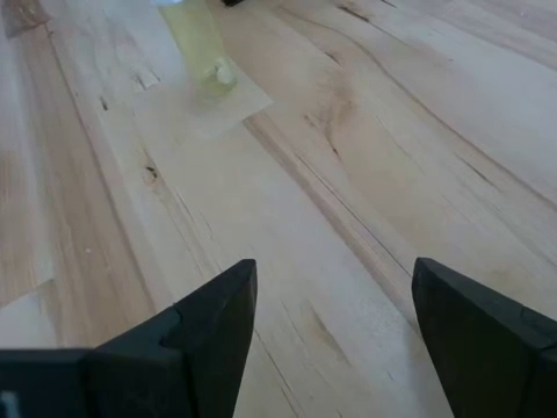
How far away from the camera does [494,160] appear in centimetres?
15.2

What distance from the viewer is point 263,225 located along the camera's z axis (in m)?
0.162

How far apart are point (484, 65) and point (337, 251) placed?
126 millimetres

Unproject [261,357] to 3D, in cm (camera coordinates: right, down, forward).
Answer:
(-0.6, 5.1, 13.1)

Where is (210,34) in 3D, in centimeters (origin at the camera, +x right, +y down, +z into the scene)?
(-3.5, -9.0, 19.6)

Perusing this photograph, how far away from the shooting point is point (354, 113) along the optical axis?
18.6 centimetres

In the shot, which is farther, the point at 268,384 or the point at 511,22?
the point at 511,22

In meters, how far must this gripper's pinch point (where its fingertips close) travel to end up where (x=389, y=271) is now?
0.038

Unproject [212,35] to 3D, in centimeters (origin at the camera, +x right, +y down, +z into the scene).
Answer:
(-3.4, -9.1, 19.8)

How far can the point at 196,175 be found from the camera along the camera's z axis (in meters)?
0.187

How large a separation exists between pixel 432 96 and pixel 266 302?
0.413 ft

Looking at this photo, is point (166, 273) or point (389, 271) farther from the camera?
point (166, 273)

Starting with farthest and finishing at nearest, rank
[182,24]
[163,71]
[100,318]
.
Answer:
1. [163,71]
2. [182,24]
3. [100,318]

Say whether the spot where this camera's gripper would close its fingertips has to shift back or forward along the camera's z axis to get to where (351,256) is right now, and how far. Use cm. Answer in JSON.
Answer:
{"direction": "forward", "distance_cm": 3.6}

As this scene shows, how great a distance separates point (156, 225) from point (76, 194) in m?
0.056

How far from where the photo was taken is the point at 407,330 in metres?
0.124

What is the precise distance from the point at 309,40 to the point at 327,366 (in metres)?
0.187

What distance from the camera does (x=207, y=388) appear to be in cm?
6.8

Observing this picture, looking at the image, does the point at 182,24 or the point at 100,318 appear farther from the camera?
the point at 182,24

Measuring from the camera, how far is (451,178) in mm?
152

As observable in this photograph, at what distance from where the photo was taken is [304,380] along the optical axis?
0.124 metres

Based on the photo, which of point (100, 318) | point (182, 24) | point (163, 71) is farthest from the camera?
point (163, 71)

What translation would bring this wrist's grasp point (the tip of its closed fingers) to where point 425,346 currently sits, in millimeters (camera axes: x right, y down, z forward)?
(32, 26, 12)

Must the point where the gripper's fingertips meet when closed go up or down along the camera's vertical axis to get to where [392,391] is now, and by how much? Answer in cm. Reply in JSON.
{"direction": "down", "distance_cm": 3.9}

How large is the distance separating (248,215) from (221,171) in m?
0.032

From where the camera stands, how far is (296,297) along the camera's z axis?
14.0 cm

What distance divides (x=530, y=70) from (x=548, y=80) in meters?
0.010
